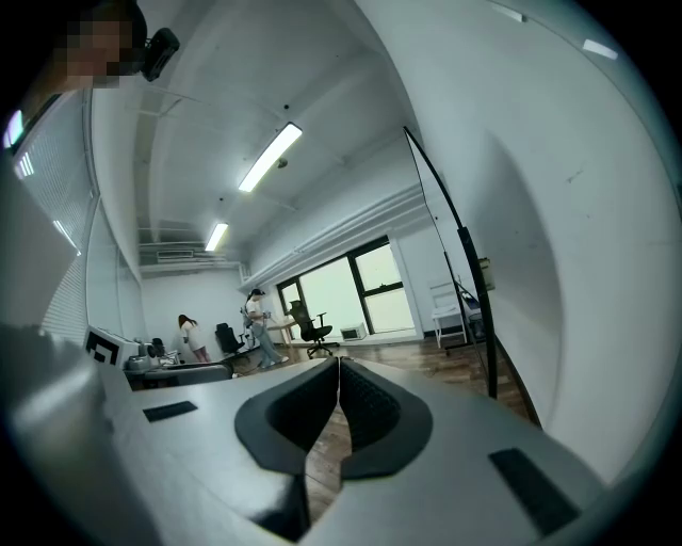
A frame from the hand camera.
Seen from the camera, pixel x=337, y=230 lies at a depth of 2594 mm.
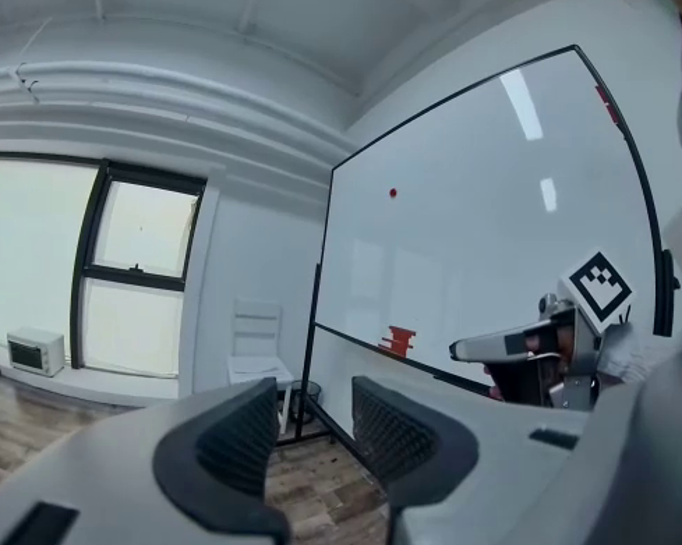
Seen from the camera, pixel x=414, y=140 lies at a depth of 727 mm.
